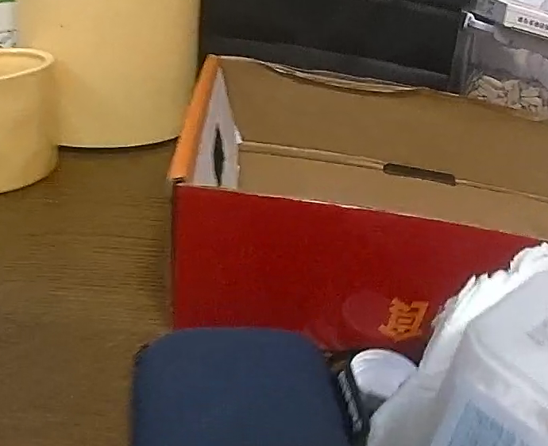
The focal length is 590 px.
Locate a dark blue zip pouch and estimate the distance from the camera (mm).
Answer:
(237, 442), 161 mm

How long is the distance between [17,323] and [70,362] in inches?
1.44

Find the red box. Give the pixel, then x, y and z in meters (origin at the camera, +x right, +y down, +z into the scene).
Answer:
[310, 265], at (0.014, 0.016, 0.221)

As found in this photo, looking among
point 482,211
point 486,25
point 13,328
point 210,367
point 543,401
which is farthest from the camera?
point 486,25

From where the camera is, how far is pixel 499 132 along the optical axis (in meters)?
0.433

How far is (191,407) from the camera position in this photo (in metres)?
0.171

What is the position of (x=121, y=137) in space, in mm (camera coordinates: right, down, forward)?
(-107, -64, 415)

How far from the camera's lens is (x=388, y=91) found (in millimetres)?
420

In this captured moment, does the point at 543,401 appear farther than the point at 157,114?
No

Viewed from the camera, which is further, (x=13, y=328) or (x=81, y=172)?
(x=81, y=172)

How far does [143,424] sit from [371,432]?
72mm

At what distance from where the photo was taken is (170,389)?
7.00 inches

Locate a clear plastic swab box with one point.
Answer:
(514,401)

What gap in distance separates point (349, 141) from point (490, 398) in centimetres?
32.5

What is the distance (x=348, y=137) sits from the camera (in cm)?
43.8

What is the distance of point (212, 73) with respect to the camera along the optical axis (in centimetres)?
36.1

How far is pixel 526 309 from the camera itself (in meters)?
0.151

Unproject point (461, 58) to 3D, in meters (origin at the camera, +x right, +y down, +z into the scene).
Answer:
(0.186, -0.167, 0.553)

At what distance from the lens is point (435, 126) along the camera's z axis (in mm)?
432

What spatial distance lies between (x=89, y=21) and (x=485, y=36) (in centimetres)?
34.5
